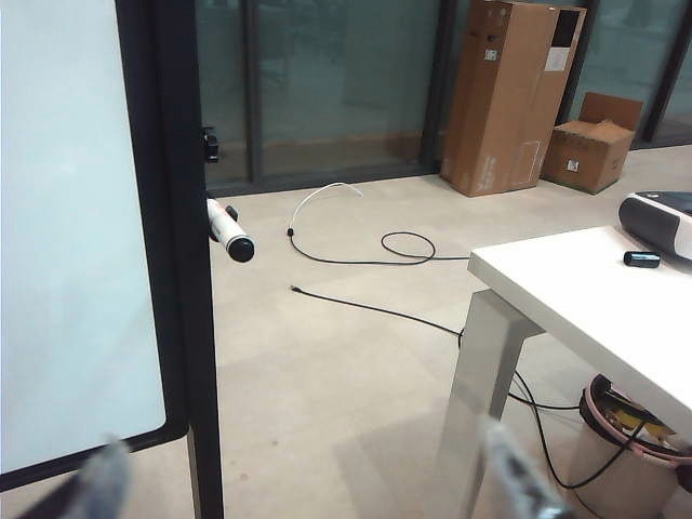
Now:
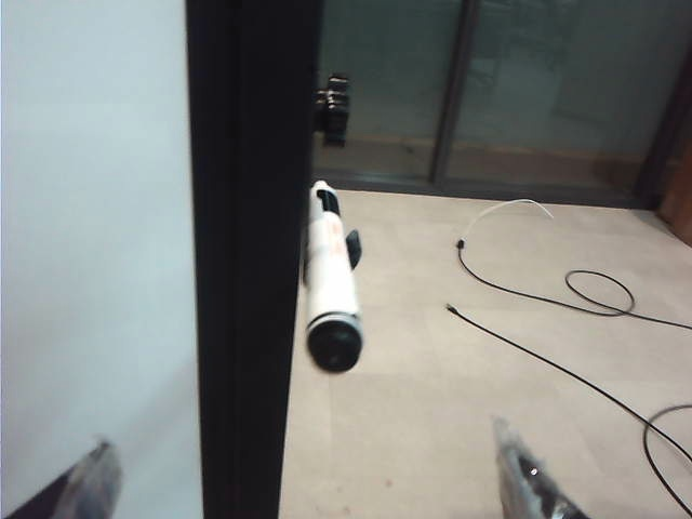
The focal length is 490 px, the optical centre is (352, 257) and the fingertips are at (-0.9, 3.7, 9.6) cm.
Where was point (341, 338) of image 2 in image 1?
[245, 244]
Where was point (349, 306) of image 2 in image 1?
[244, 232]
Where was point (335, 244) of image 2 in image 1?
[222, 212]
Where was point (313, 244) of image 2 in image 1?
[211, 214]
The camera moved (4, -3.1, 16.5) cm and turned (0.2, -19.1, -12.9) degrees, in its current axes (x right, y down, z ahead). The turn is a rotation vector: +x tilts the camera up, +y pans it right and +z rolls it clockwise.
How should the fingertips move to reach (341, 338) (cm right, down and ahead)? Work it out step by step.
Same point in image 1: (245, 244)
Lens distortion: small
Without the rotation = (245, 244) rotated by (-0.2, 19.1, 12.9) degrees = (414, 241)
Shift in y = 241 − 338 = -97 px
Pixels from centre = 241 − 257 = -16 px
Depth = (focal length × move down − pixels from centre × move ahead) / shift = (490 × (-3.1) − (-16) × 16.5) / (-97) = (-1519 − (-264)) / (-97) = -1255 / (-97) = 12.9 cm
Right of the camera = (x − centre x) × depth / focal length = (341 − 352) × 12.9 / 490 = -0.3 cm
Down from the camera = (y − centre y) × depth / focal length = (338 − 257) × 12.9 / 490 = 2.1 cm
Offset = (right, down, depth) − fingertips = (-0.3, 2.1, 12.9) − (-0.9, 3.7, 9.6) = (0.6, -1.6, 3.3) cm
Between the fingers? no
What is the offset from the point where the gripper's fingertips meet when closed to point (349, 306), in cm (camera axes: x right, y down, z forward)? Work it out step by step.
Same point in image 1: (244, 232)
Lens distortion: small
Without the rotation = (244, 232) rotated by (-0.2, 19.1, 12.9) degrees = (416, 229)
Shift in y = 229 − 306 = -77 px
Pixels from centre = 229 − 257 = -28 px
Depth = (focal length × move down − pixels from centre × move ahead) / shift = (490 × (-3.1) − (-28) × 16.5) / (-77) = (-1519 − (-462)) / (-77) = -1057 / (-77) = 13.7 cm
Right of the camera = (x − centre x) × depth / focal length = (349 − 352) × 13.7 / 490 = -0.1 cm
Down from the camera = (y − centre y) × depth / focal length = (306 − 257) × 13.7 / 490 = 1.4 cm
Offset = (right, down, depth) − fingertips = (-0.1, 1.4, 13.7) − (-0.9, 3.7, 9.6) = (0.8, -2.3, 4.1) cm
Between the fingers? no
